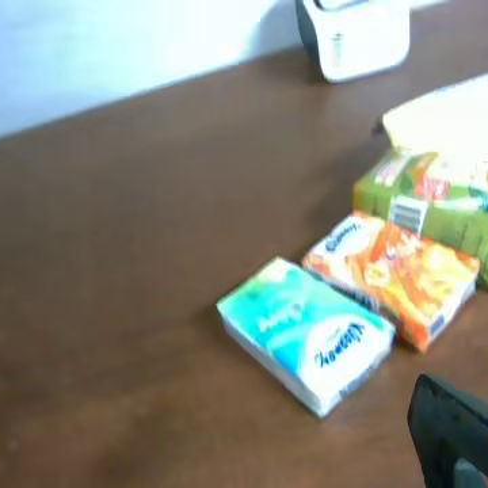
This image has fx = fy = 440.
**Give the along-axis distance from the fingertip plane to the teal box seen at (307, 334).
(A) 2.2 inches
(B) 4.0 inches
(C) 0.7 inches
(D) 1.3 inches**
(B)

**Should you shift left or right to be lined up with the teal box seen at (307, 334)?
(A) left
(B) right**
(B)

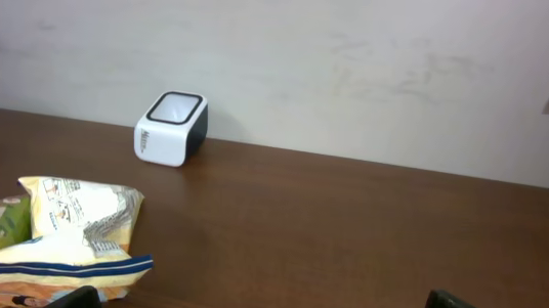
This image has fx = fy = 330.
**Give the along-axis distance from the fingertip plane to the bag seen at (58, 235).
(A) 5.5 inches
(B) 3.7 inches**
(A)

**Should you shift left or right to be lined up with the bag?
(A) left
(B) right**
(A)

